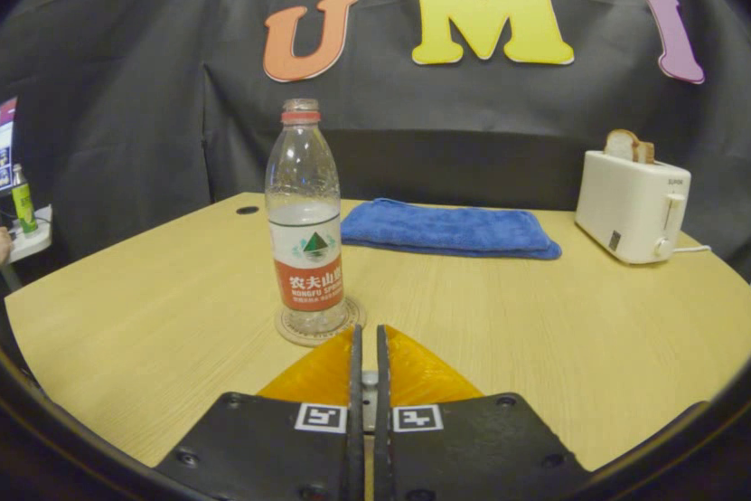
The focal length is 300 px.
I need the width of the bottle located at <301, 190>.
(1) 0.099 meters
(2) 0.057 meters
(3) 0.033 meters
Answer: 2
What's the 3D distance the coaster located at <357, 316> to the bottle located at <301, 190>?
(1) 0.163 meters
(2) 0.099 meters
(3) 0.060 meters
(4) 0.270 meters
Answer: 1
